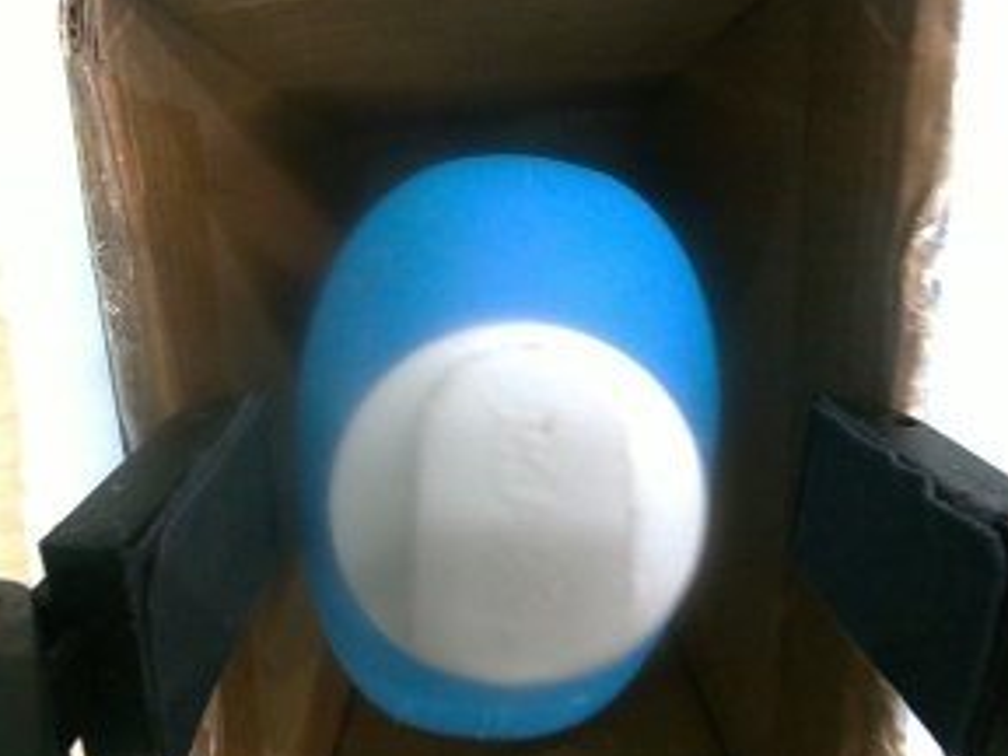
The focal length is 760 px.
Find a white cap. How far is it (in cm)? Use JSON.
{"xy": [516, 477], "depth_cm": 5.8}
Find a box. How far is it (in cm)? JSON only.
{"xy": [740, 82], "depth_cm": 13.4}
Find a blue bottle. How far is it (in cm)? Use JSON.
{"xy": [505, 376], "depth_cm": 5.7}
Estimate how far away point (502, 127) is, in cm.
22.7
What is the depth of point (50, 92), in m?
0.26
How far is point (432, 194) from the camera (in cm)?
7.8
